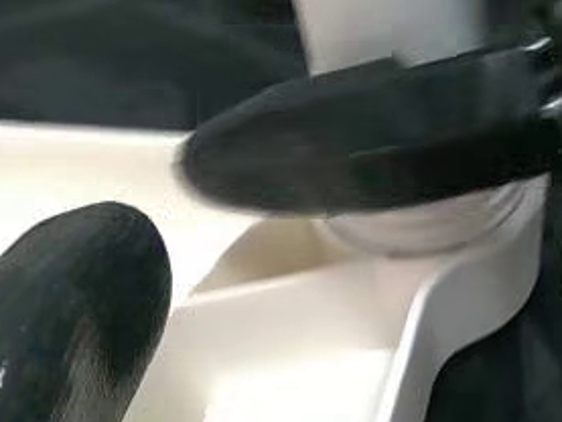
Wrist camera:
Prompt: How far does the camera sit from point (542, 41)?
A) 126 millimeters
B) 197 millimeters
Response: A

Prompt: How far does the camera sit from point (270, 418)?
A) 184 millimeters
B) 363 millimeters
C) 94 millimeters
D) 48 millimeters
Response: A

Prompt: How far does the camera sit from point (285, 278)?
A) 404 millimeters
B) 190 millimeters
Response: B

Prompt: How far does the camera sit from point (498, 134)?
A) 125 millimeters
B) 45 millimeters
C) 75 millimeters
Response: A

Prompt: How far does the camera sit from point (295, 283)?
A) 286 millimeters
B) 122 millimeters
C) 187 millimeters
Response: C

Prompt: How far does the camera sit from point (362, 321)?
A) 96 millimeters
B) 363 millimeters
C) 187 millimeters
Response: C

